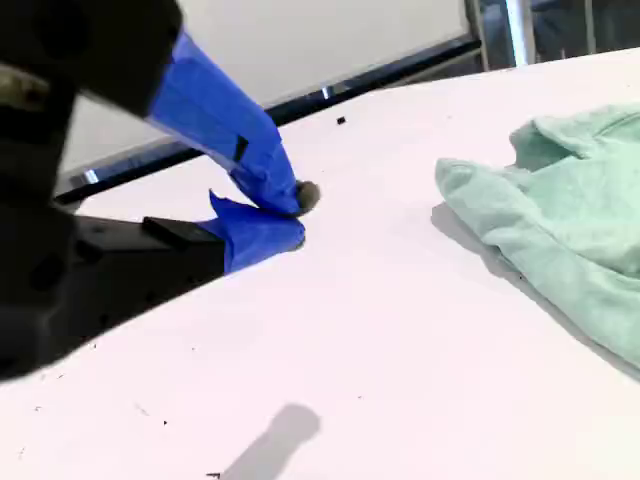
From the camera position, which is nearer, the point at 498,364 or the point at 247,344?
the point at 498,364

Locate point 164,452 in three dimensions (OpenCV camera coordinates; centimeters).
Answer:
(-6.1, 8.3, 15.1)

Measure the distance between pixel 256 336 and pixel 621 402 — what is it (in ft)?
0.482

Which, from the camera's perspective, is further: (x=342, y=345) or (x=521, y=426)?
(x=342, y=345)

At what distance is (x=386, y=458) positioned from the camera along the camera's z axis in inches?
4.75

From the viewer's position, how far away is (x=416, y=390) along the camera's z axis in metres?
0.141

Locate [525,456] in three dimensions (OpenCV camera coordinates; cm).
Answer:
(4.5, 6.1, 10.9)

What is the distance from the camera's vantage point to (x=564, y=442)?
0.109 m

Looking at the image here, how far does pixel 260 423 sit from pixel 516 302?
107 millimetres

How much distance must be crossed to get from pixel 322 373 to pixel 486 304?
0.072m

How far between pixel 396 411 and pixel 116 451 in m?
0.105

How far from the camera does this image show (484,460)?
0.111 m

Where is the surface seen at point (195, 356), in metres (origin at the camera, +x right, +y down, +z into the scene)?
(-0.070, 0.066, 0.208)

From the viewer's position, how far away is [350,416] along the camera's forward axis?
0.458 ft

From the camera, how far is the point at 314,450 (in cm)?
13.1

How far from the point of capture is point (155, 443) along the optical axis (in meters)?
0.157

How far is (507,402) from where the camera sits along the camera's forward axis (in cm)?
12.6

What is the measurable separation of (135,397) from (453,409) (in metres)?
0.139

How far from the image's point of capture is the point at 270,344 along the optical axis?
197 mm

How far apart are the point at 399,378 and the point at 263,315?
0.100 meters
